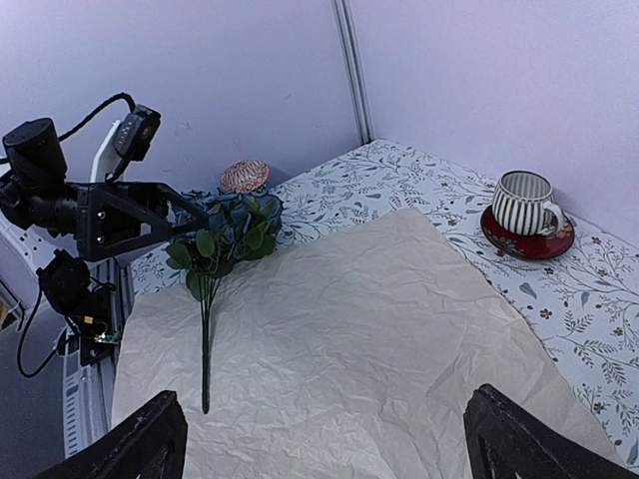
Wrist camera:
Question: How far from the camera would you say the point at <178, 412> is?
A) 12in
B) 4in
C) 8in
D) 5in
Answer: B

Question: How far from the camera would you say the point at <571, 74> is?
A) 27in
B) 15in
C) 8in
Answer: B

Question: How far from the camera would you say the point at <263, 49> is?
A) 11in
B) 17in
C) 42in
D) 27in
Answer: D

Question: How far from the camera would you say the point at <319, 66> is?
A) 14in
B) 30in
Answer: B

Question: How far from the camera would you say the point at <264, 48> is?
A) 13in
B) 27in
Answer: B

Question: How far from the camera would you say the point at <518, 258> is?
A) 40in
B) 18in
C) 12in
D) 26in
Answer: B

